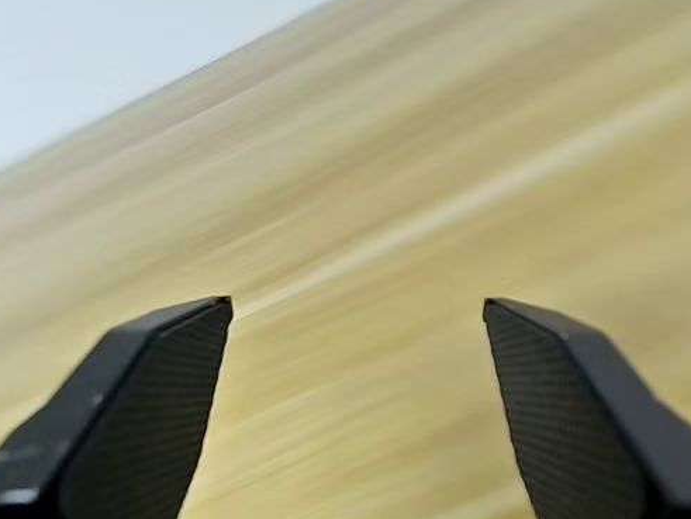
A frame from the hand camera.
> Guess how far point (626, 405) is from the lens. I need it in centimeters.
5.6
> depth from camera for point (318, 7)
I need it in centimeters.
49.8
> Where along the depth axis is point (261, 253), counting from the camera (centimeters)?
24.5
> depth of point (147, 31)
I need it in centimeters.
45.5
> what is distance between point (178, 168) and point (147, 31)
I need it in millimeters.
191
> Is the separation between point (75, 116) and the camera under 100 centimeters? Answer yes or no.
yes
